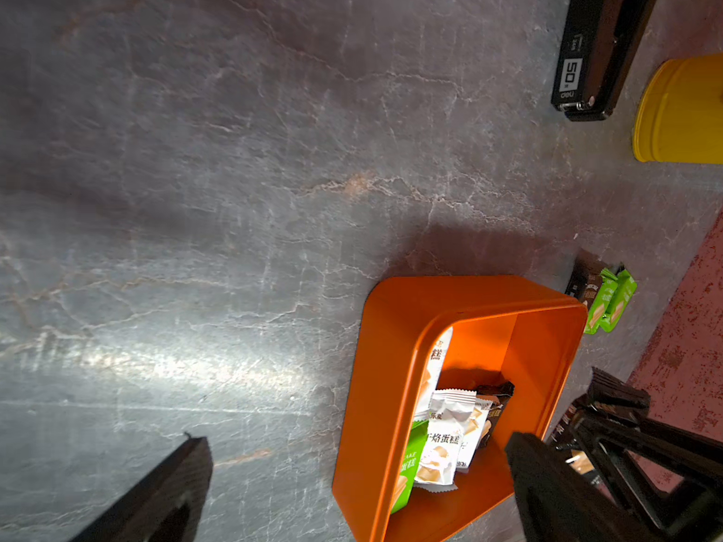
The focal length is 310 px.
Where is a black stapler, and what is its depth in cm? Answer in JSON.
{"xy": [604, 20], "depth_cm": 20.8}
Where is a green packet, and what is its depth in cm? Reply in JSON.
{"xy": [626, 289], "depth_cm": 40.7}
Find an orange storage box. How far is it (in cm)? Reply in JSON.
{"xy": [501, 299], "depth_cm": 20.7}
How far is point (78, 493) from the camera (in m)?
0.15
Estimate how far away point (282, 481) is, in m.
0.22
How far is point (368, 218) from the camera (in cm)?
18.9
